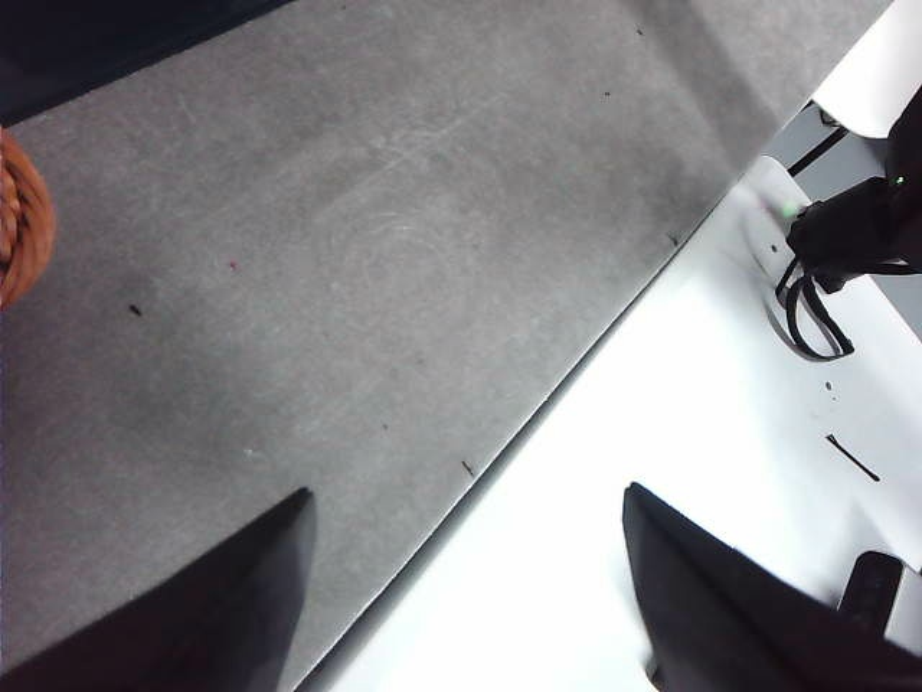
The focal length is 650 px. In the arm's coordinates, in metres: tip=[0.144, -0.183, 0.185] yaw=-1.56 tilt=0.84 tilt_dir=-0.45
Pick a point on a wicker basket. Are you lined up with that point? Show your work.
Wicker basket: pixel (26, 215)
Spot straight below the gripper: (293, 559)
Gap right in the image: about -0.102 m
Gap up in the image: about 0.092 m
Image right, in the arm's axes = (cos(yaw), sin(yaw)) = (cos(-1.56), sin(-1.56)) = (0.011, -1.000)
Image up, in the arm's axes = (-sin(yaw), cos(yaw)) = (1.000, 0.011)
Move = gap right * image right + gap up * image up = -0.102 * (0.011, -1.000) + 0.092 * (1.000, 0.011) = (0.091, 0.103) m
Target = tip + move = (0.144, -0.183) + (0.091, 0.103) = (0.235, -0.080) m
Distance to move = sqrt(0.091^2 + 0.103^2) = 0.137 m
Lined up (within 0.02 m)? 0.137 >= 0.02, so no
